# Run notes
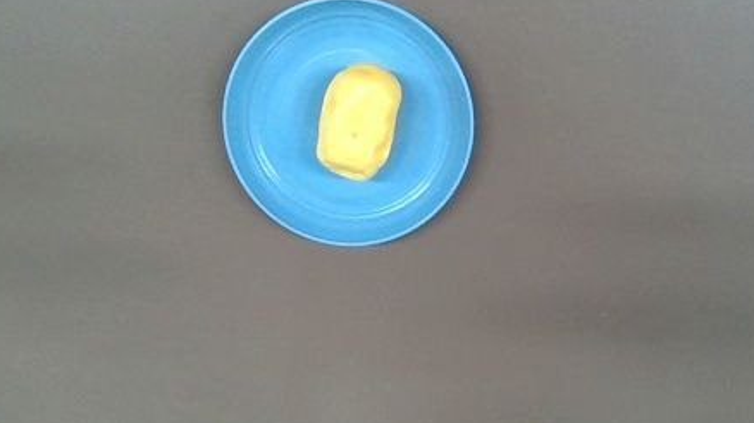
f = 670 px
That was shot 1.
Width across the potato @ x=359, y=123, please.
5.7 centimetres
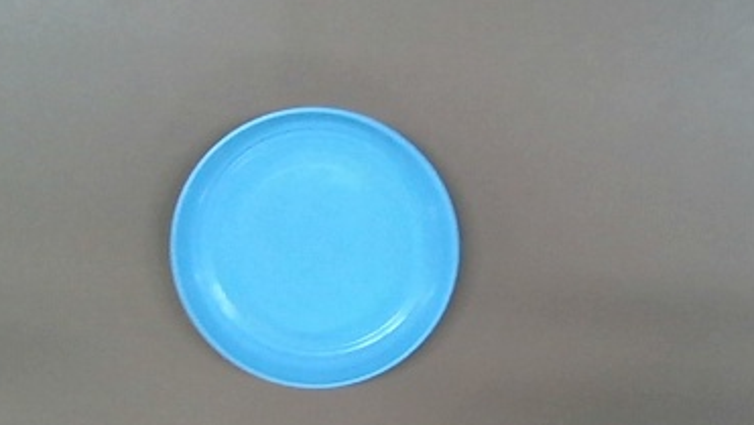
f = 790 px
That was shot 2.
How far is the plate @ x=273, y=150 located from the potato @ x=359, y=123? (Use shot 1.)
9.3 centimetres
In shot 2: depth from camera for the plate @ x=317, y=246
56.7 centimetres
